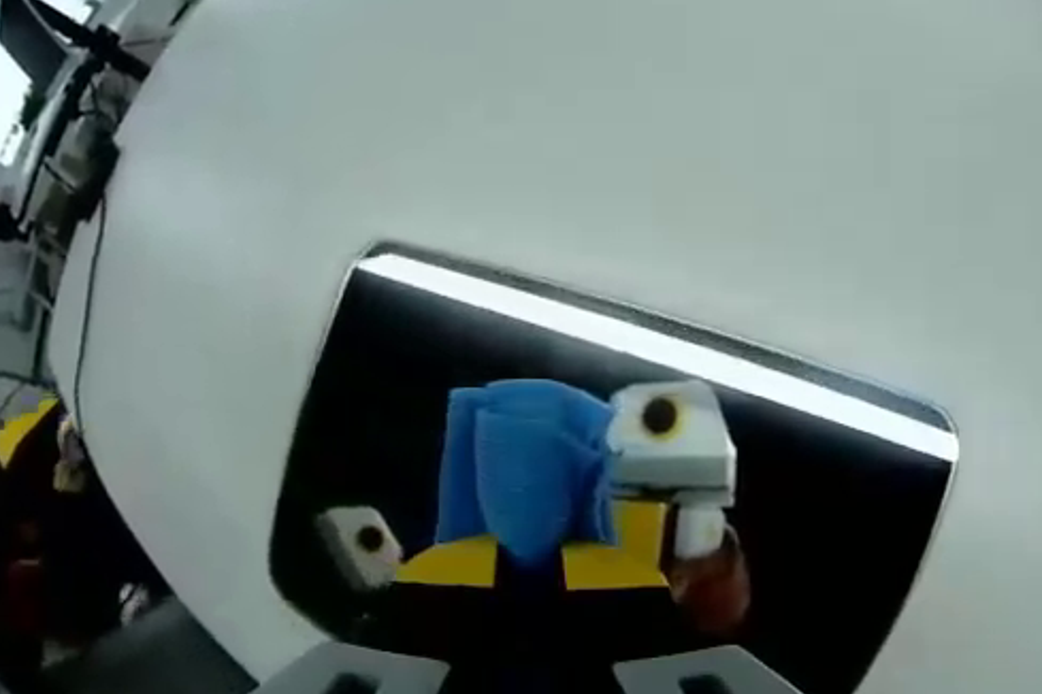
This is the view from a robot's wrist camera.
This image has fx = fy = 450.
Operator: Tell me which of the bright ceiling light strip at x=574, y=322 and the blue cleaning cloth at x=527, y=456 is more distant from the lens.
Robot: The bright ceiling light strip is further away.
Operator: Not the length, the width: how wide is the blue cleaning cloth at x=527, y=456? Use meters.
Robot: Roughly 0.042 m.
